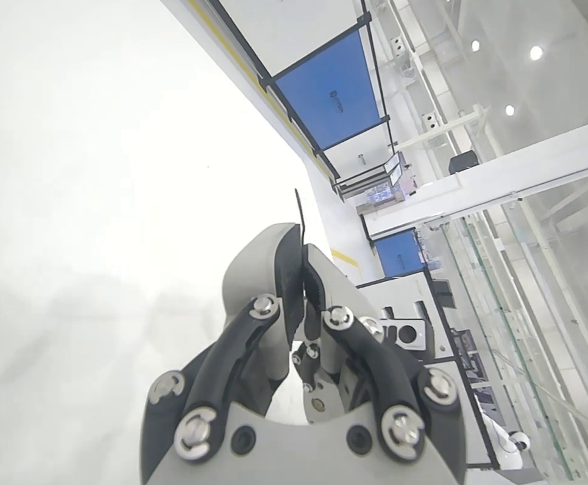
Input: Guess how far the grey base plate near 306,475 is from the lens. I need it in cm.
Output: 5.4 cm
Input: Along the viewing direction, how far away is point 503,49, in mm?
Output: 3801 mm
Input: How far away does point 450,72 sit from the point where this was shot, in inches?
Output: 178.8 in
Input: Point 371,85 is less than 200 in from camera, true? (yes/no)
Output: yes
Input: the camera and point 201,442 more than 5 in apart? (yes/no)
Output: no
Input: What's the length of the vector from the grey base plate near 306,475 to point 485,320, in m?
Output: 5.747 m
